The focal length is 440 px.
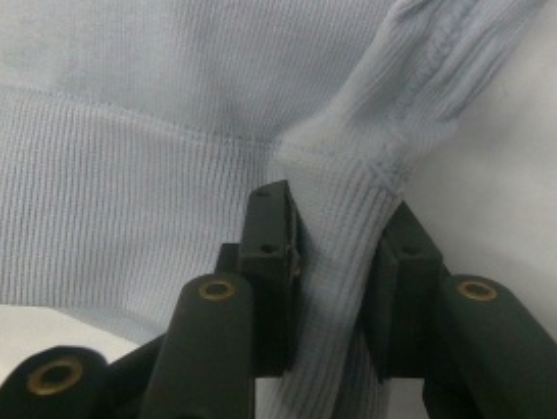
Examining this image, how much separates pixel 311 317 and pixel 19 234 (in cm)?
9.0

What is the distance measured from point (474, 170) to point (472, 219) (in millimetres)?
14

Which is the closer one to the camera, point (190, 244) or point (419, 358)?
point (419, 358)

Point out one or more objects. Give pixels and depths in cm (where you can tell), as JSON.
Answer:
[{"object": "ribbed hem", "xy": [335, 260], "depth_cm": 8.5}, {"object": "flat ribbed band", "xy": [80, 207]}]

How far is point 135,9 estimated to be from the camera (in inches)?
4.97

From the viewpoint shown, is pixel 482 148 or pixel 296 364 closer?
pixel 296 364

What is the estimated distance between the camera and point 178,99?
0.412ft

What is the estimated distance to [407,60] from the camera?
3.74 inches

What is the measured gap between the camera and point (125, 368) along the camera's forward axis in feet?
0.211

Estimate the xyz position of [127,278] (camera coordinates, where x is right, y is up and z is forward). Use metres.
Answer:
(-0.045, -0.021, 0.133)

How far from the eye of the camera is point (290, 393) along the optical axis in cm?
8.6

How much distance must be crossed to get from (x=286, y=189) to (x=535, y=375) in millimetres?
63

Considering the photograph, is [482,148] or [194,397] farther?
[482,148]

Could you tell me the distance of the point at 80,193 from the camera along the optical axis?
0.127 meters

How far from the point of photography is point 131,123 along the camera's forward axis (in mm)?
129

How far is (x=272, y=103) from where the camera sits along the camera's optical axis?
123 millimetres

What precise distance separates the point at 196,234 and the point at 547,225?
0.316ft

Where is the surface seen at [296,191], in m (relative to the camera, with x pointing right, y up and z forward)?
(0.004, 0.004, 0.097)
